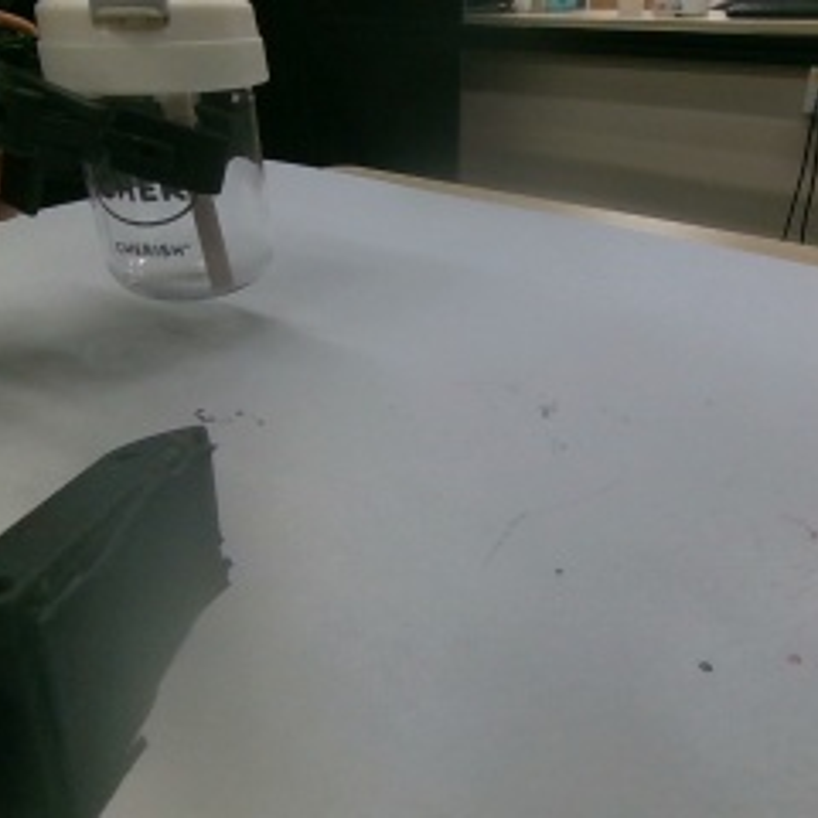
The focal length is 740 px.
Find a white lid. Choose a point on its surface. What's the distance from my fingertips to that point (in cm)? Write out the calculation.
Where the fingertips would meet: at (541, 465), depth ≈ 11.2 cm
White lid: at (120, 46), depth ≈ 26.2 cm
Forward = object depth - fingertip depth = 26.2 - 11.2 = 15.0 cm
Right of the fingertips ≈ -13.8 cm
Down from the fingertips ≈ -13.9 cm
Total distance = √(forward² + right² + down²) = √(15.0² + (-13.8)² + (-13.9)²) = 24.7 cm
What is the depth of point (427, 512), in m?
0.228
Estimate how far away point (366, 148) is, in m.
1.212
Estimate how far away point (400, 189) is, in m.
0.574
